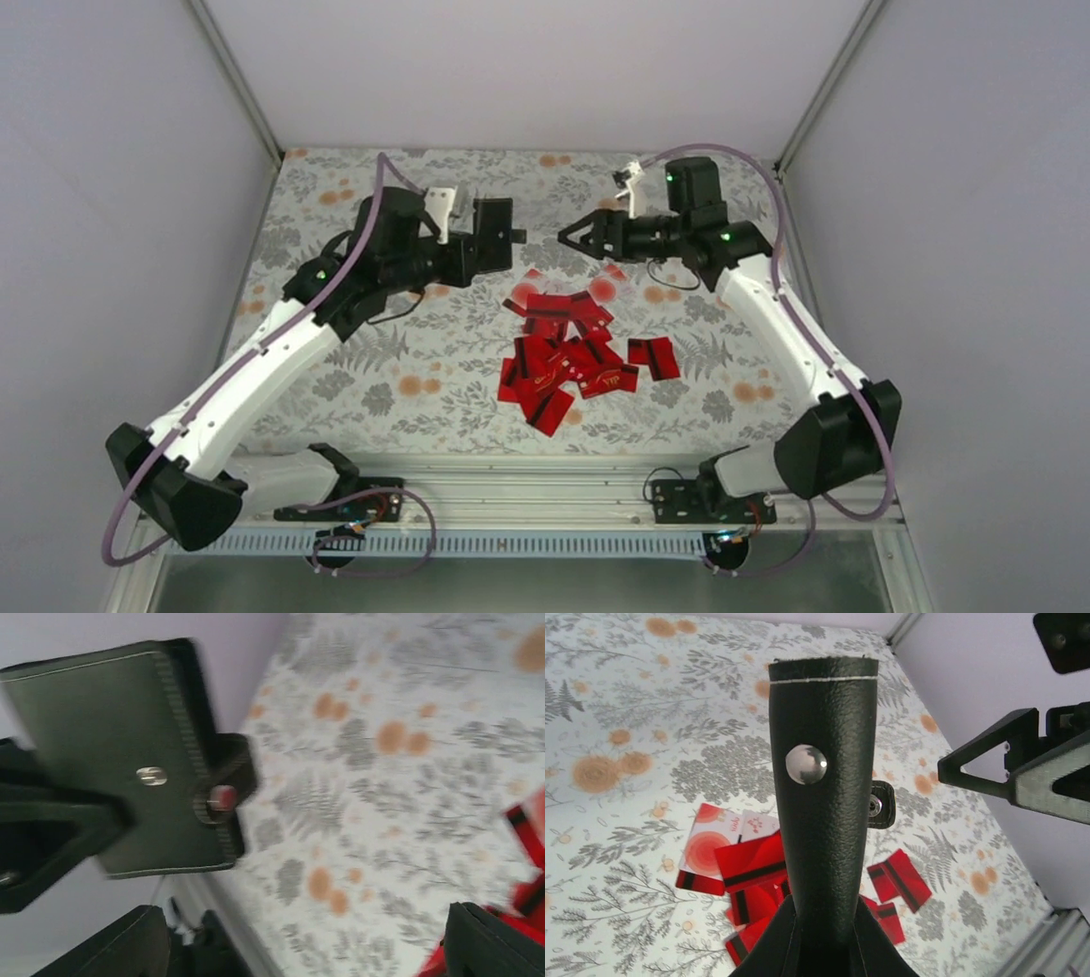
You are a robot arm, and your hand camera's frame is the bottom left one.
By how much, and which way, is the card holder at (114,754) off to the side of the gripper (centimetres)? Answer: 7.9 centimetres to the left
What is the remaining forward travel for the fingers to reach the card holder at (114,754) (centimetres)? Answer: 7.7 centimetres
